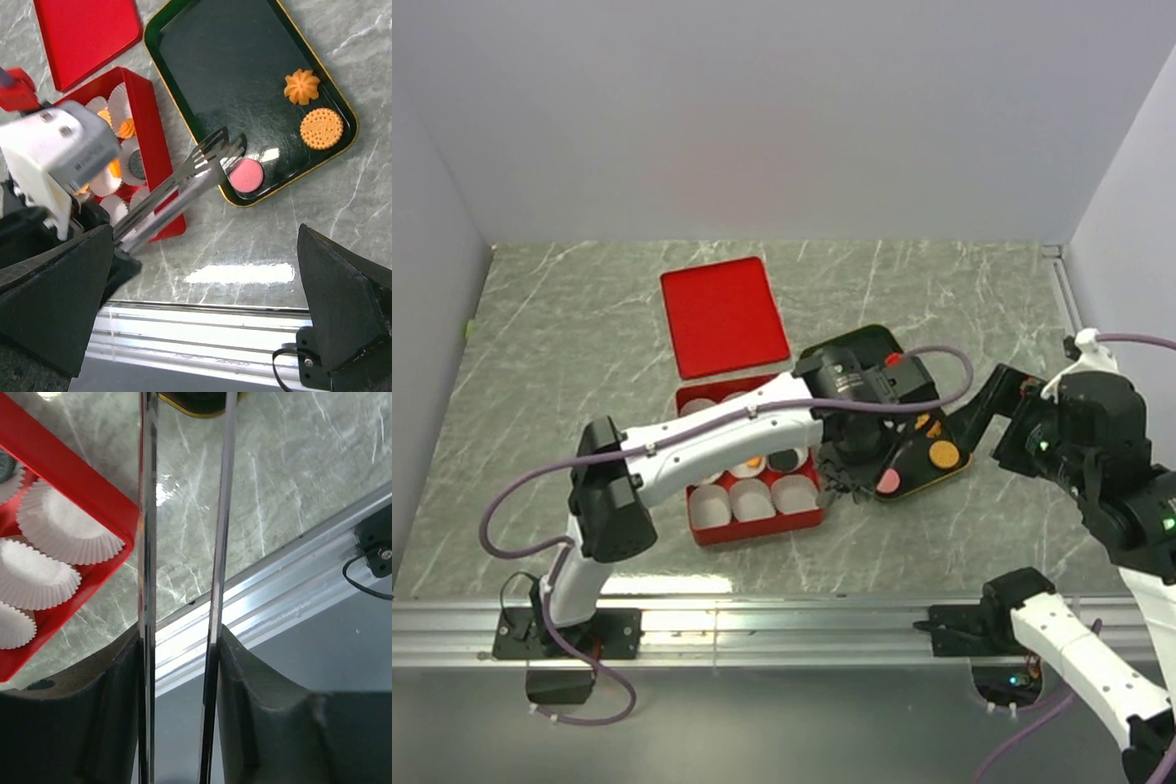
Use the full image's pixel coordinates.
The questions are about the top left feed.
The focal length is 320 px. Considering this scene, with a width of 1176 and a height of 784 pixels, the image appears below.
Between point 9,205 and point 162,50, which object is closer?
point 9,205

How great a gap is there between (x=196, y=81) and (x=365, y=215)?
28.6cm

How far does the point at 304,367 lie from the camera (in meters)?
0.379

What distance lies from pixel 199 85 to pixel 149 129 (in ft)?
0.309

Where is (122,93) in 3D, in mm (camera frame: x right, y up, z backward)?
(-111, 156, -492)

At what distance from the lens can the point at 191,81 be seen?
459 mm

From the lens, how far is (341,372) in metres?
0.094

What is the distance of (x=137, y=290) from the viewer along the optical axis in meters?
0.511

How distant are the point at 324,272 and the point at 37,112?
174 mm

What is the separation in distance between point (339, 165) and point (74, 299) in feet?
1.113

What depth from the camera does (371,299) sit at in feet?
0.248

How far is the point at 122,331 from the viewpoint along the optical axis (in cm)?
52.5

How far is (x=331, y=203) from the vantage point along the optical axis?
37.3 cm

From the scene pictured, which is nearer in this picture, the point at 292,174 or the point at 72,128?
the point at 72,128

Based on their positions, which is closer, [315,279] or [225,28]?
[315,279]

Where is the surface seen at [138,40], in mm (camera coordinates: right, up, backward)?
(-90, 245, -506)

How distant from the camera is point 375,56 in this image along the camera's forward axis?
13.75 inches
